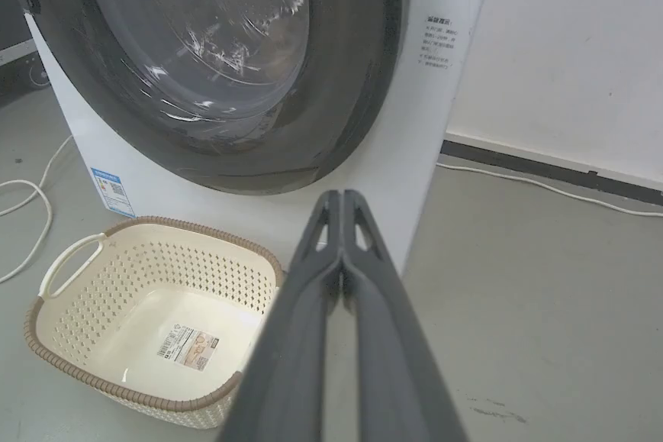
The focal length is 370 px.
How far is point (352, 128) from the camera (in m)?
0.378
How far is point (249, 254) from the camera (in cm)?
56.5
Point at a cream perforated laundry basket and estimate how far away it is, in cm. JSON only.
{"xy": [146, 327], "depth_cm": 60.2}
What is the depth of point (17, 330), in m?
0.590
